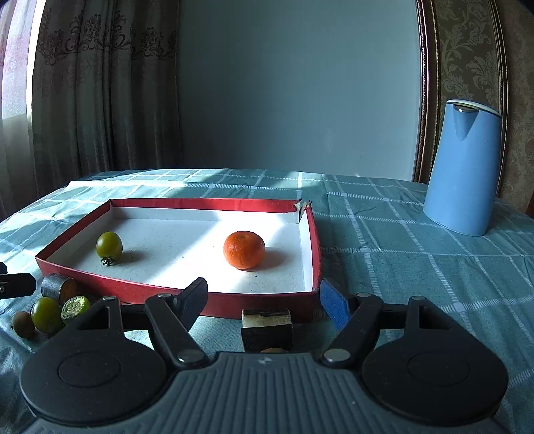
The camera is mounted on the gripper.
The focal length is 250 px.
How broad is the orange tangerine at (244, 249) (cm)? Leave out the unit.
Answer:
4.4
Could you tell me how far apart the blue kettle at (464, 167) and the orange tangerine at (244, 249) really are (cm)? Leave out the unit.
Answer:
38.2
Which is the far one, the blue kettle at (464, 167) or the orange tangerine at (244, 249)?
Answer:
blue kettle
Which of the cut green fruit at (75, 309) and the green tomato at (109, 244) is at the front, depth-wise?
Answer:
cut green fruit
